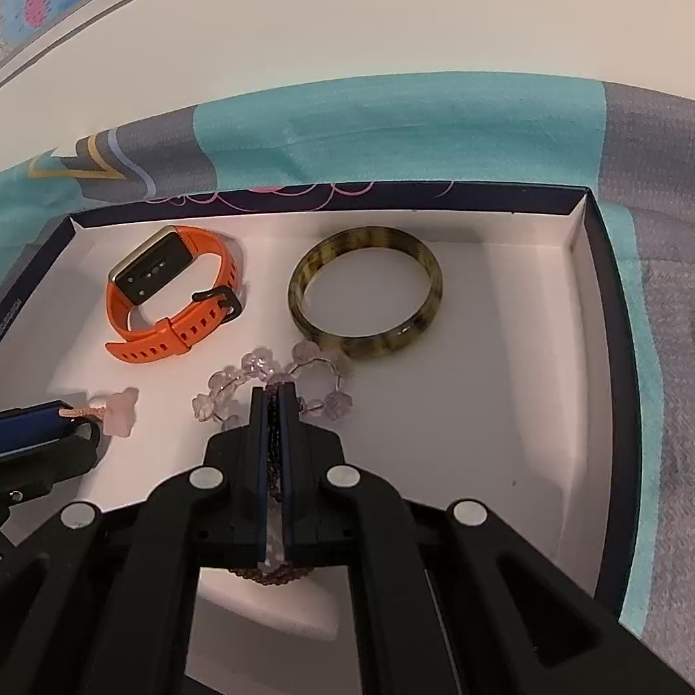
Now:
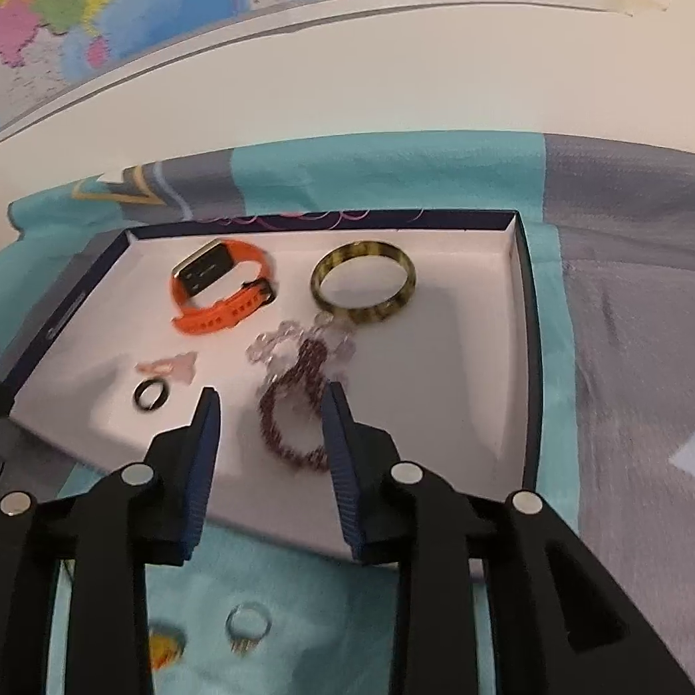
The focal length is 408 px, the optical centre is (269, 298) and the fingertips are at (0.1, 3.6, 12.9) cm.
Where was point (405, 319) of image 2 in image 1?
[427, 348]
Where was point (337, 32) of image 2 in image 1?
out of view
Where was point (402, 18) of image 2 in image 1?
out of view
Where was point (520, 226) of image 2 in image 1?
[594, 210]
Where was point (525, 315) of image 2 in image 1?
[606, 344]
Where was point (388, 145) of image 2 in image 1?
[403, 90]
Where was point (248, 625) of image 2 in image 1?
out of view
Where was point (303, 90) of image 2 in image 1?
[281, 23]
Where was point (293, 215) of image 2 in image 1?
[267, 190]
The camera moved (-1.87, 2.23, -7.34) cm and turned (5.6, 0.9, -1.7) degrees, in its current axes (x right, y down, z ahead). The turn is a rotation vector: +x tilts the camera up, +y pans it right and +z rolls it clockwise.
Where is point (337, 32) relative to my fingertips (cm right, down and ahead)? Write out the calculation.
In image 1: out of view, so can't triangulate
Estimated depth ≈ 24.3 cm
Right of the camera ≈ 4.8 cm
Down from the camera ≈ -19.0 cm
Offset = (right, down, depth) − fingertips = (4.8, -19.0, 24.3) − (0.1, 3.6, 12.9) = (4.7, -22.6, 11.4) cm
If I closed now, would that point be between the fingertips? no
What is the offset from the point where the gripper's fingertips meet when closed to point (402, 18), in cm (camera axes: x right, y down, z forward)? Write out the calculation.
In image 1: out of view, so can't triangulate
Estimated depth ≈ 21.8 cm
Right of the camera ≈ 9.0 cm
Down from the camera ≈ -18.9 cm
Offset = (right, down, depth) − fingertips = (9.0, -18.9, 21.8) − (0.1, 3.6, 12.9) = (8.9, -22.5, 8.9) cm
If I closed now, would that point be between the fingertips? no
